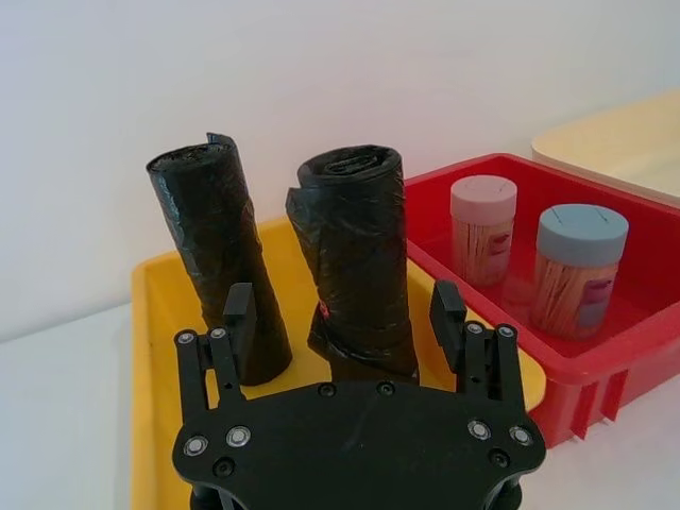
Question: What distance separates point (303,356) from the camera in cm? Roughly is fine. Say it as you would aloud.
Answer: thirty-two centimetres

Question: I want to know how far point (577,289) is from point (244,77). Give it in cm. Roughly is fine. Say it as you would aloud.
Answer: thirty centimetres

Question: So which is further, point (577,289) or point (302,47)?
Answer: point (302,47)

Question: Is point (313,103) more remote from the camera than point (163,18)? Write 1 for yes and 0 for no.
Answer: 1

